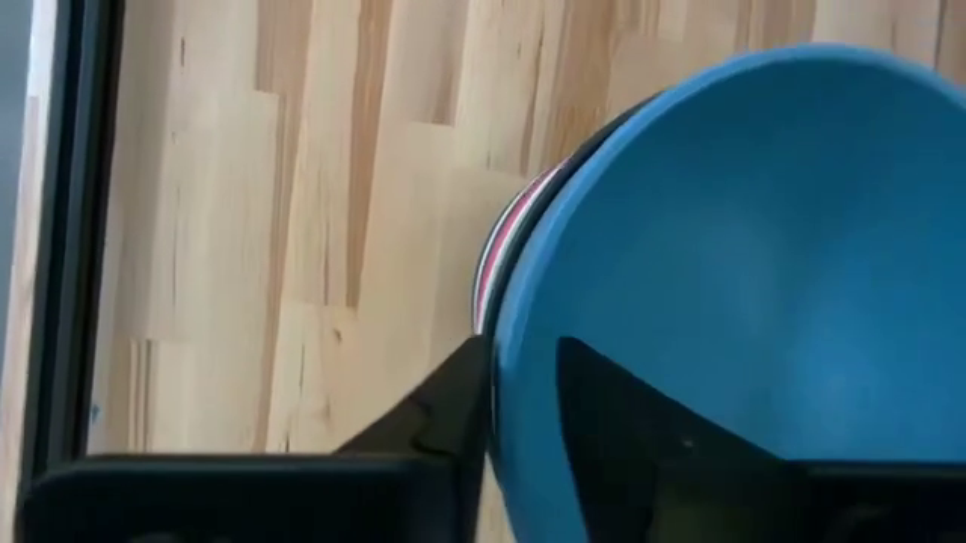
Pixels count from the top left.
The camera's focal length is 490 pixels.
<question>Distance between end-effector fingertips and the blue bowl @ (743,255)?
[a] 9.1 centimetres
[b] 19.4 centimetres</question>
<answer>a</answer>
